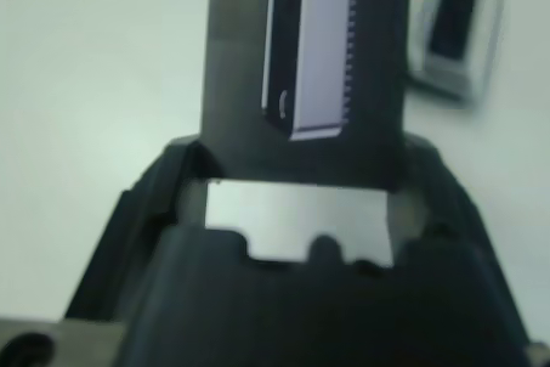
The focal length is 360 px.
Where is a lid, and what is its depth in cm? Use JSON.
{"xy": [318, 9], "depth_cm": 9.6}
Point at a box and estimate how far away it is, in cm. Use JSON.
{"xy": [459, 29], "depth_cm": 20.7}
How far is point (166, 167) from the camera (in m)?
0.089
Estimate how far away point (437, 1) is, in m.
0.216
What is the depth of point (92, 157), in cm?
18.7
